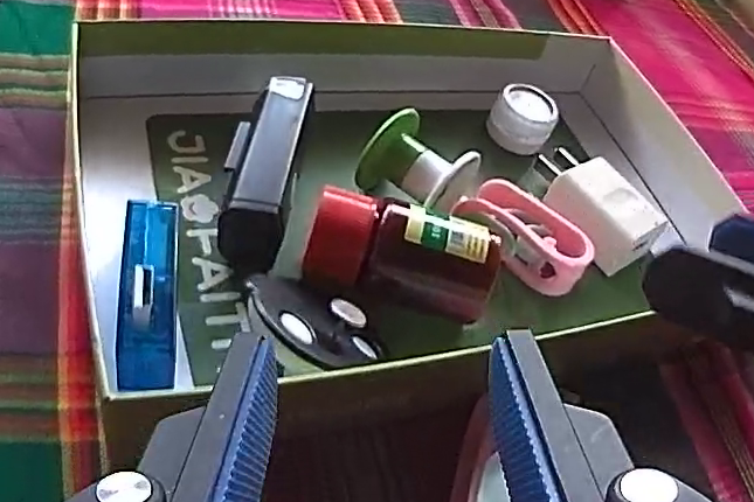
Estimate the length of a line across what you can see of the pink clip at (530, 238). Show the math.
True size ≈ 4.7 cm
Opposite edges: (474, 194), (579, 277)
Size in pixels = √((579 - 474)² + (277 - 194)²) = 134 px
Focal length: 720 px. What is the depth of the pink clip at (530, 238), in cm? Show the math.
Distance = focal length × true size / size in pixels = 720 × 4.7 / 134 = 25.3 cm
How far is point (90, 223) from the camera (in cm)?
21.7
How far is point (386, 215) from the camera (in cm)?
21.3
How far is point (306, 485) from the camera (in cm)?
17.9
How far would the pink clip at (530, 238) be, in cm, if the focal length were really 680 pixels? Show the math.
Distance = focal length × true size / size in pixels = 680 × 4.7 / 134 = 23.9 cm
